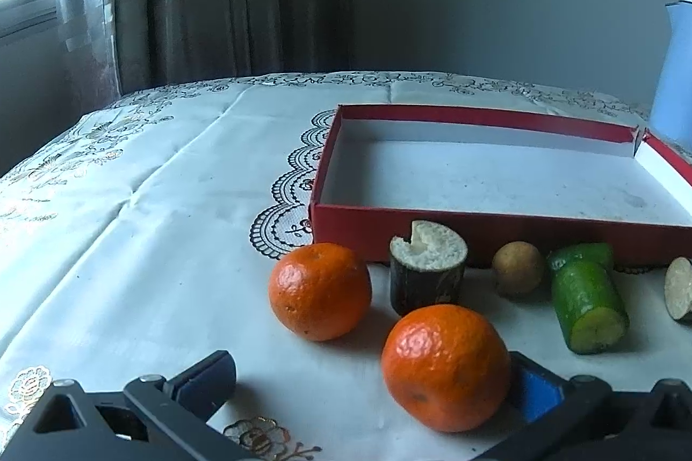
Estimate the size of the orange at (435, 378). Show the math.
Physical size ≈ 4.0 cm
Endpoints: (407, 410), (487, 321)
Size in the image = √((487 - 407)² + (410 - 321)²) = 120 px
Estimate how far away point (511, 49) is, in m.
1.024
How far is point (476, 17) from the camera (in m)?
1.007
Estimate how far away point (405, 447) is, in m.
0.128
